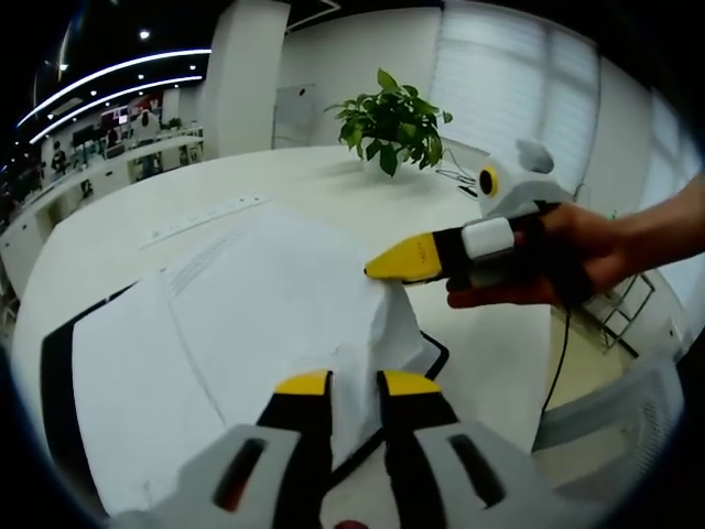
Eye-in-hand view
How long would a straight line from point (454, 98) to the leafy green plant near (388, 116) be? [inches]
~70.6 inches
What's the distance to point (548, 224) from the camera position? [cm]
~12.6 centimetres
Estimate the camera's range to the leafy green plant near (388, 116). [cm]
~61.4 centimetres
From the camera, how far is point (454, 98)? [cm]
~168.4 centimetres
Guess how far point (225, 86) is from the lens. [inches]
~63.8 inches
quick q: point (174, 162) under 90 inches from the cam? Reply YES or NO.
NO
